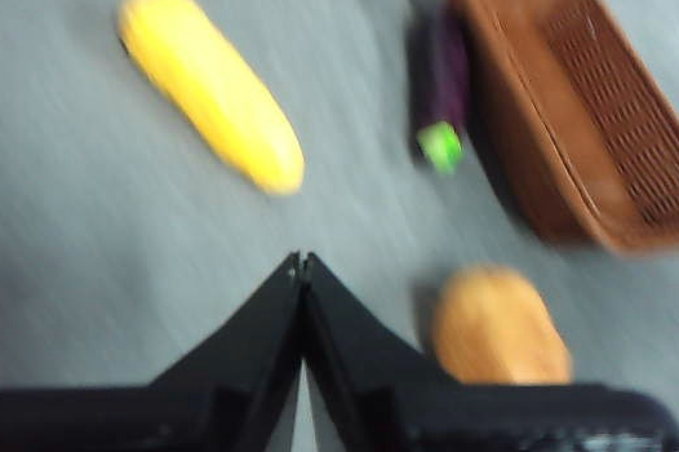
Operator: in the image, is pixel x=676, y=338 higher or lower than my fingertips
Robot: In the image, pixel x=676, y=338 appears lower than the fingertips.
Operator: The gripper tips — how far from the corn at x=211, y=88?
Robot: Around 195 millimetres, I'd say.
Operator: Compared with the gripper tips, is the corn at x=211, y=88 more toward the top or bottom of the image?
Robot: The corn at x=211, y=88 is closer to the top edge than the gripper tips.
